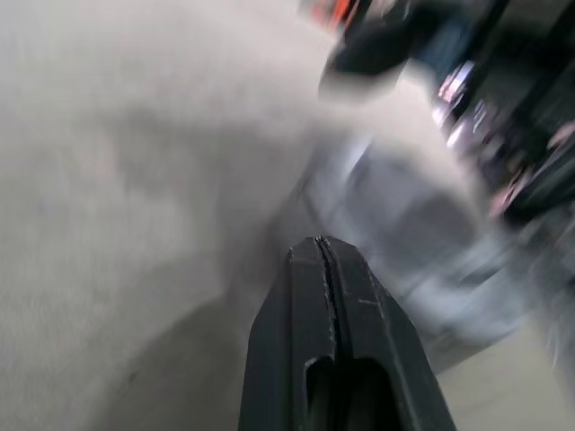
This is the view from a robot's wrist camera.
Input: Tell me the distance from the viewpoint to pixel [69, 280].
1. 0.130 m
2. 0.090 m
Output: 2.
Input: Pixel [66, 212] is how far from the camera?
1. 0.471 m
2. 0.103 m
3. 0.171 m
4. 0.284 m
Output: 2.
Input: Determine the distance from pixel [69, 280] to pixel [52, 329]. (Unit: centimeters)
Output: 1.4 cm.
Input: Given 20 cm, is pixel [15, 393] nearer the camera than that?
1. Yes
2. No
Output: 1.
